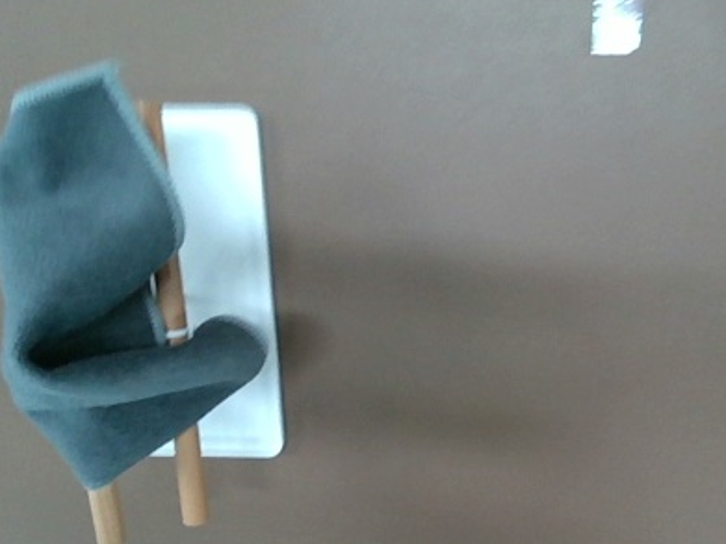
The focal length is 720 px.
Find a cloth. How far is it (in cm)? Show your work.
Position in the image: (84, 208)
Edge pixels: (7, 127), (172, 437)
Span in the image = sqrt((172 - 7)^2 + (437 - 127)^2) = 351 px
Physical span: about 16.8 cm
Distance from the camera = focal length * physical span / span in the image = 720 * 16.8 / 351 = 34.5 cm
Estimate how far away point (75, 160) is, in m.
0.340
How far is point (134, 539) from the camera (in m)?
0.557
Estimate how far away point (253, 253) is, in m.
0.476
